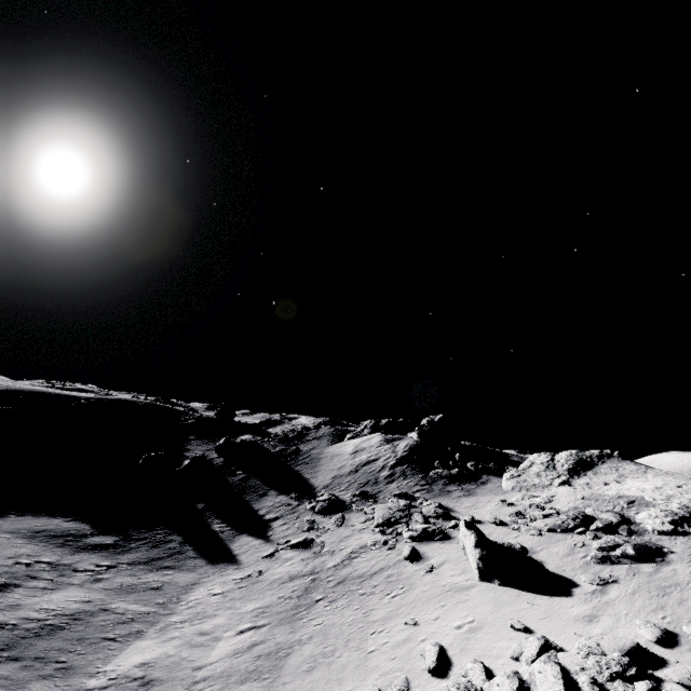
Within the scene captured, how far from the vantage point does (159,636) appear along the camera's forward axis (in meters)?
15.4

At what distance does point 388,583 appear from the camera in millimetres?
17828

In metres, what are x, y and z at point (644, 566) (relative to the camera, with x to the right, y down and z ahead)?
(12.20, 9.03, 14.12)

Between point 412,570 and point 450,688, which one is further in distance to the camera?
point 412,570

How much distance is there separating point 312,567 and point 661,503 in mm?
20188

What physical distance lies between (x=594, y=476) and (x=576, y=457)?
2813mm

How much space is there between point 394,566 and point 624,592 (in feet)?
34.2

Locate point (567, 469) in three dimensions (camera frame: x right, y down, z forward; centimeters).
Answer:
(1757, 979, 2736)

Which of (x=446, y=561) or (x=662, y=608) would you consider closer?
(x=662, y=608)

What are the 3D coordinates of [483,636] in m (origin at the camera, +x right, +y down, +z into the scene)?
(4.99, 10.55, 12.53)

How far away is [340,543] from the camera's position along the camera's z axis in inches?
898

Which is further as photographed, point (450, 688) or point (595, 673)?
point (450, 688)

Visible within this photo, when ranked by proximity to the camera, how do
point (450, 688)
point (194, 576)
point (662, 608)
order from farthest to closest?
point (194, 576), point (662, 608), point (450, 688)

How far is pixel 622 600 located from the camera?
12453mm

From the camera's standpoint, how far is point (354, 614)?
15828 mm

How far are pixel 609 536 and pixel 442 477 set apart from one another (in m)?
14.7

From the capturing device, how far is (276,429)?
51.4 m

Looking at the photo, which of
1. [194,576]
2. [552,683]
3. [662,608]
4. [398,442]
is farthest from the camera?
[398,442]

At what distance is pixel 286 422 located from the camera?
5516 cm

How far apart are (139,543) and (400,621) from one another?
19.2m

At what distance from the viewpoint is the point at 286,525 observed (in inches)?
1054

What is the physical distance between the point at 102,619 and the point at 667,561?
24.8 metres

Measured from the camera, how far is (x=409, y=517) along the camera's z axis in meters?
24.1
